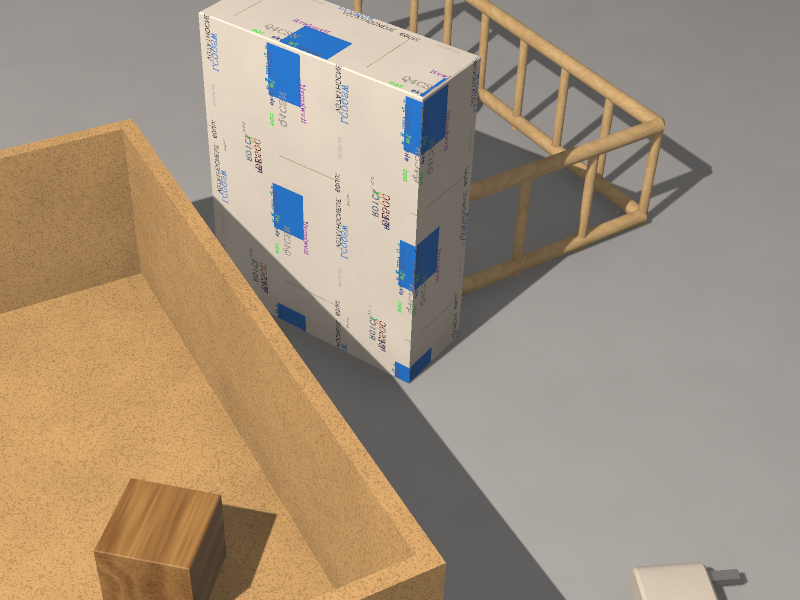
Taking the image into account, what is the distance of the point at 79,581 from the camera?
664mm

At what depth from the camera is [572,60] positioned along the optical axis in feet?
3.072

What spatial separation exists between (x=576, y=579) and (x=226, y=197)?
1.068 ft

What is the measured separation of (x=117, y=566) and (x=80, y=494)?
3.93 inches

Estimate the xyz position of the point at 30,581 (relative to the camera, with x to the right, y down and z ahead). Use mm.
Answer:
(-196, 150, 663)

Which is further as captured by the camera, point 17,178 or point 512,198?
point 512,198

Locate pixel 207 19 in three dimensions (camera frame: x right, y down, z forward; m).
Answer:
(-0.112, -0.163, 0.725)

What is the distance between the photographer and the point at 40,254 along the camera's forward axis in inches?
32.11

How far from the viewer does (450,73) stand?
680mm

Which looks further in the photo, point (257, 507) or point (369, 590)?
point (257, 507)

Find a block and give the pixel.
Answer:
(161, 544)

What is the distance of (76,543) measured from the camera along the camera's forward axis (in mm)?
683

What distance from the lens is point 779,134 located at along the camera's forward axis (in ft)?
3.403

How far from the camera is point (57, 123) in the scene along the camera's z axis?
39.97 inches

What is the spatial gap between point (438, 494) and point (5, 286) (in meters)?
0.320

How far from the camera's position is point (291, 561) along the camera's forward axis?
678 millimetres

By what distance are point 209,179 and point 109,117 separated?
0.126 meters

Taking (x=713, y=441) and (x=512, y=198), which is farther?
(x=512, y=198)
